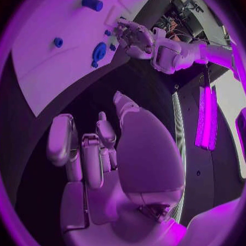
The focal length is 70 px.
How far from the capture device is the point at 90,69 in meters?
0.254

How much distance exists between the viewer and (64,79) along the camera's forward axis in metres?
0.158

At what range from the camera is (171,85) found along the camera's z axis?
2325mm

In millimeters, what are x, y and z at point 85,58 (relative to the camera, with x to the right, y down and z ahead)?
(-116, -164, 182)

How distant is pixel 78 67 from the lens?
0.593 ft

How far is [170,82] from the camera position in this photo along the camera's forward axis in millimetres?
2279

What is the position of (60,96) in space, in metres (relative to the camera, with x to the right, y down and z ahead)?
(-0.207, -0.073, 0.186)

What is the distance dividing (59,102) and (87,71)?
0.456 feet

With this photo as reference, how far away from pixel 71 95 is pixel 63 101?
0.041 meters

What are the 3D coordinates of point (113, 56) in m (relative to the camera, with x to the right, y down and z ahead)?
(-0.052, -0.302, 0.356)

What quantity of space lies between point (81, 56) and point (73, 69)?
0.039 metres

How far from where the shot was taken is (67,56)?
11.7cm

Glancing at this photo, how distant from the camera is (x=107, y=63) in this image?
35.0cm

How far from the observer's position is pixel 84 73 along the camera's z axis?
231mm

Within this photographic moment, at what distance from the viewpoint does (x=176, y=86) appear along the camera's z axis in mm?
2244
